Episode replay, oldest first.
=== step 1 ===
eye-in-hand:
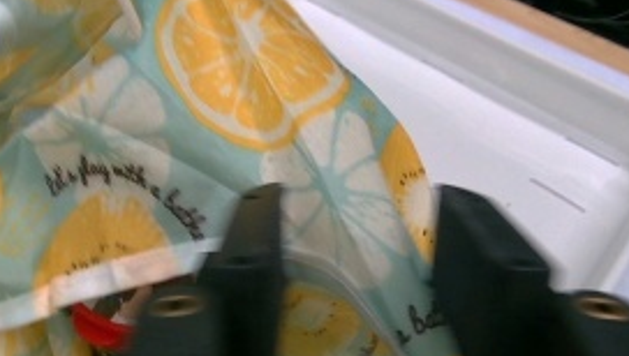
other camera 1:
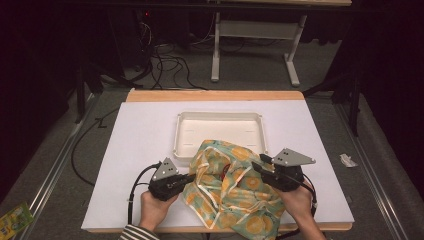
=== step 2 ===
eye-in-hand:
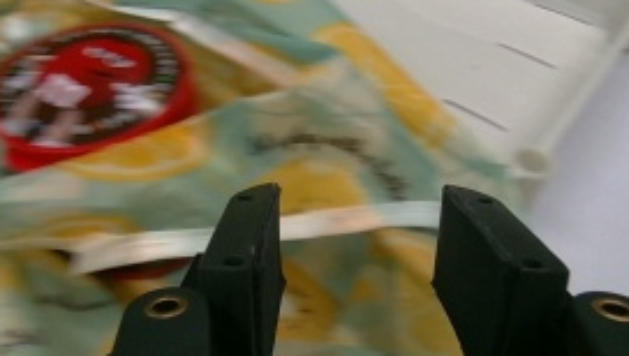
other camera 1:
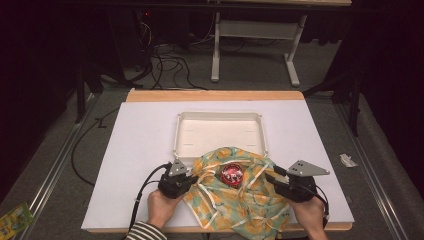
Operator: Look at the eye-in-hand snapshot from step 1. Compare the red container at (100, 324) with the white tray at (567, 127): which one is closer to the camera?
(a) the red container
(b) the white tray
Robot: (a)
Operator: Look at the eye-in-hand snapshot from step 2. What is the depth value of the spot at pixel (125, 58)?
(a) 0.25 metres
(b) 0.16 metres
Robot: (b)
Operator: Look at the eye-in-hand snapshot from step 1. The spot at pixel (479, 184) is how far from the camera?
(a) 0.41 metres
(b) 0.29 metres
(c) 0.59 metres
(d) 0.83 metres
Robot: (b)
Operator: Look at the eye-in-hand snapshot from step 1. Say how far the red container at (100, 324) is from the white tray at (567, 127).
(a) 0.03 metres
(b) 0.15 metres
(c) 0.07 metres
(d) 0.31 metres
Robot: (d)
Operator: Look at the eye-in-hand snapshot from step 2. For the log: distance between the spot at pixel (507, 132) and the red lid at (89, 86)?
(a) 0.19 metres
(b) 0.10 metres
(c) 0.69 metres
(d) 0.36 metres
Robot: (a)
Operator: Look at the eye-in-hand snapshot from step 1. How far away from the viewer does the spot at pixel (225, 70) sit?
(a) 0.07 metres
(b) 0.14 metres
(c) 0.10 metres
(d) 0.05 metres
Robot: (b)
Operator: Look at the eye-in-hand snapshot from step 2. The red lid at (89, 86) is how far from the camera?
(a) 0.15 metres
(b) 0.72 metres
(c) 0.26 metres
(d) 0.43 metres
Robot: (a)
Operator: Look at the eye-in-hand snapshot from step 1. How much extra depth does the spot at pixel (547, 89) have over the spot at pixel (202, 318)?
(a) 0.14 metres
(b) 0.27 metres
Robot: (b)
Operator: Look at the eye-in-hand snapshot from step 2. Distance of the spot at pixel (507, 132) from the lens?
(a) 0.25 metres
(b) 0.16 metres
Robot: (a)
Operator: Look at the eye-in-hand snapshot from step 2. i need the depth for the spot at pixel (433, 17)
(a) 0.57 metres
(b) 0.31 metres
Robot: (b)
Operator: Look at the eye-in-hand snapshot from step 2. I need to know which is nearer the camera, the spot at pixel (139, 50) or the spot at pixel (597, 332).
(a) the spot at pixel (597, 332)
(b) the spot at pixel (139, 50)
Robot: (a)
